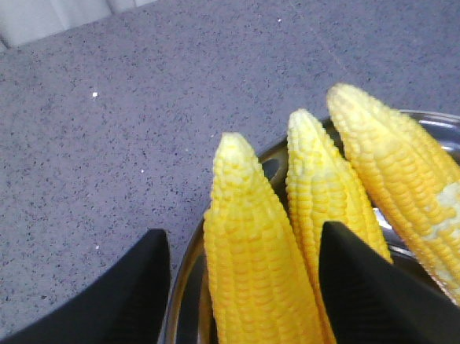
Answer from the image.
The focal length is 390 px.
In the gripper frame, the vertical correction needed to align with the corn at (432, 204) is 2.1 cm down.
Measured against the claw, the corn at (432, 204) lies right.
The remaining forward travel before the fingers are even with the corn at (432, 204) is 6.5 cm.
